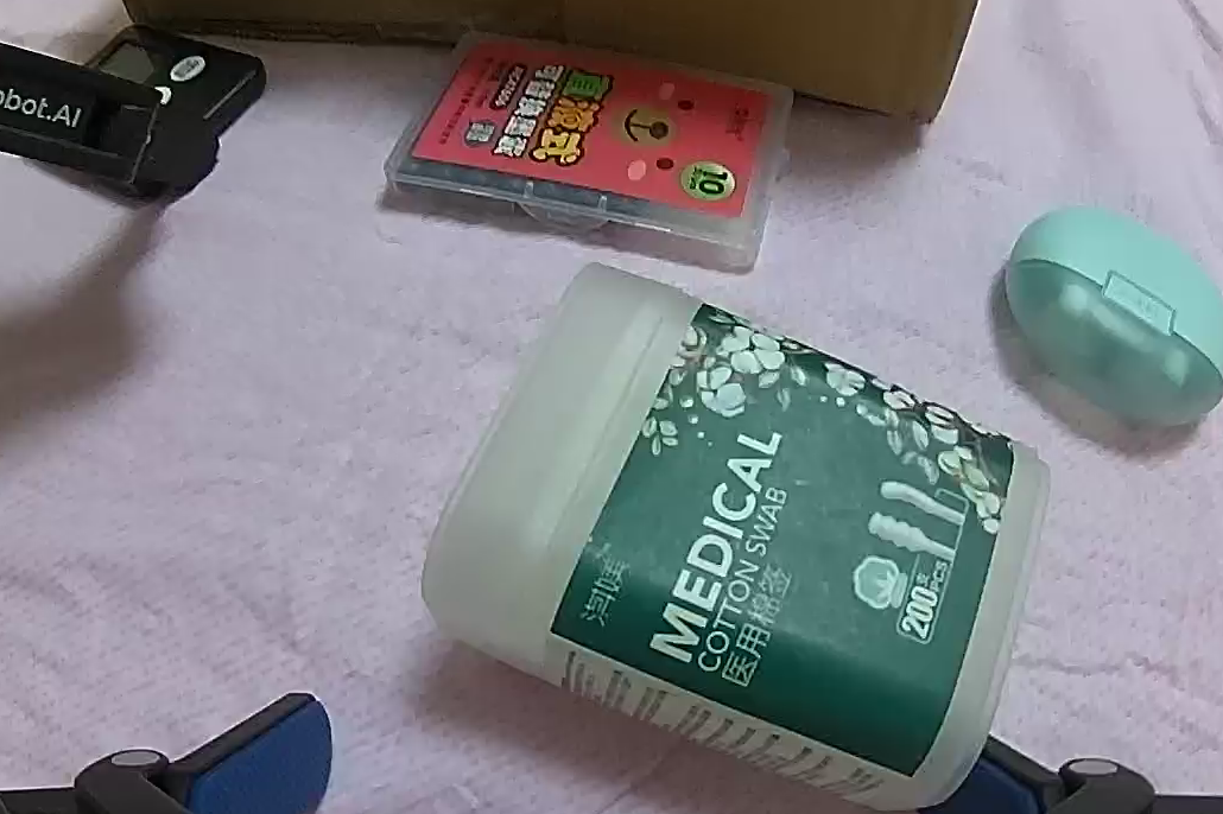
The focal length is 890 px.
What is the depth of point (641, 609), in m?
0.115
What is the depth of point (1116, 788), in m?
0.082
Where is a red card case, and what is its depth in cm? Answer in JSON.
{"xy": [591, 148], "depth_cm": 18.8}
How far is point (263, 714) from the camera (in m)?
0.118
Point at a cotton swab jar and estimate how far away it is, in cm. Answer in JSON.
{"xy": [742, 544], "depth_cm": 11.7}
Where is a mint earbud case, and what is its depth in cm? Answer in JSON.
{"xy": [1116, 336], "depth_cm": 16.2}
